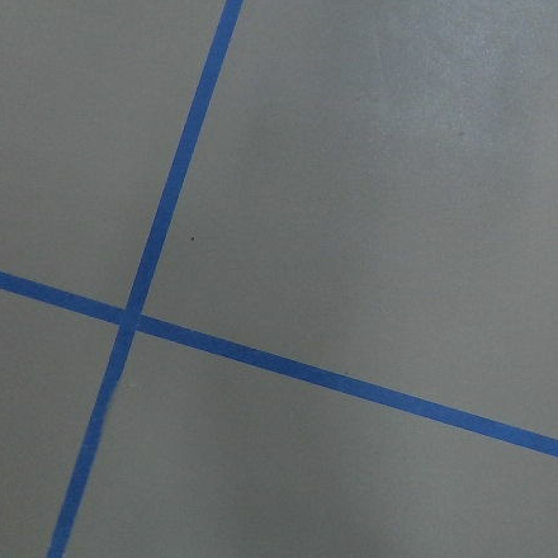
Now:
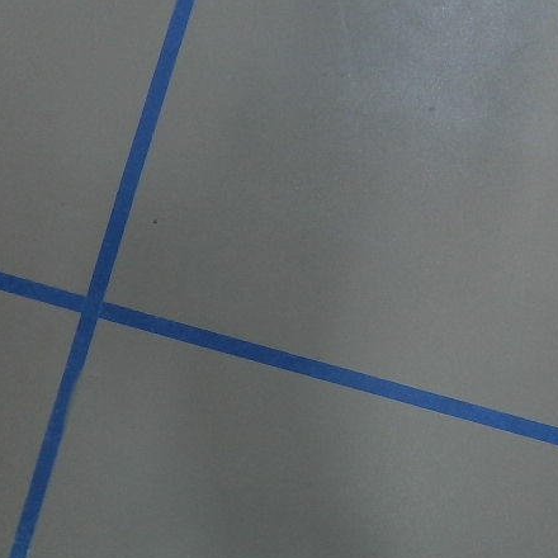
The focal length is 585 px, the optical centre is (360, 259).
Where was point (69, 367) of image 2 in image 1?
[106, 377]
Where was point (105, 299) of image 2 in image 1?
[143, 313]
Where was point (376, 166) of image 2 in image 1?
[405, 188]
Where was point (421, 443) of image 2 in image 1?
[446, 458]
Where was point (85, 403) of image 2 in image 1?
[121, 413]
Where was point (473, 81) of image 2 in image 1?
[501, 107]
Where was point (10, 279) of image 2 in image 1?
[53, 291]
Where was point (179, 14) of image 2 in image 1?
[219, 40]
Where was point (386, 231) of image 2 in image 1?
[414, 251]
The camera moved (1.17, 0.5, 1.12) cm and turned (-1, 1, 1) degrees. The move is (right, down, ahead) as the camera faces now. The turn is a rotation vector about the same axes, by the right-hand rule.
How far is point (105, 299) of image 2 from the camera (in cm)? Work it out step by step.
In image 1: (143, 313)
Lens distortion: small
Corrected for the turn = (143, 313) rotated by (1, -1, -1) degrees = (133, 307)
Parallax in x = 133 - 105 = 28 px
Pixels from centre = 133 - 360 = -227 px
Depth = (focal length × move right - pixels from centre × move ahead) / parallax = (585 × 1.17 - (-227) × 1.12) / 28 = (684.45 - (-254.24)) / 28 = 938.69 / 28 = 33.5 cm
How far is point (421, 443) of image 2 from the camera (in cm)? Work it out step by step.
In image 1: (446, 458)
Lens distortion: small
Corrected for the turn = (446, 458) rotated by (1, -1, -1) degrees = (438, 445)
Parallax in x = 438 - 421 = 17 px
Pixels from centre = 438 - 360 = 78 px
Depth = (focal length × move right - pixels from centre × move ahead) / parallax = (585 × 1.17 - 78 × 1.12) / 17 = (684.45 - 87.36) / 17 = 597.09 / 17 = 35.1 cm
